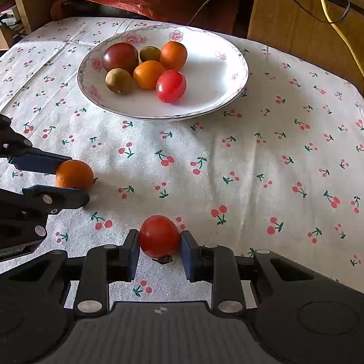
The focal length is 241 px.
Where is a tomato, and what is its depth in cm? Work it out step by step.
Location: (159, 236)
Endpoints: (159, 215), (159, 257)
Size in pixels = 257 - 215 = 42 px
True size: about 2.5 cm
Distance = focal length * true size / size in pixels = 241 * 2.5 / 42 = 14.3 cm
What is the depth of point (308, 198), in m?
0.178
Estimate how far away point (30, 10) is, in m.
0.326
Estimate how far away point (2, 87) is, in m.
0.276
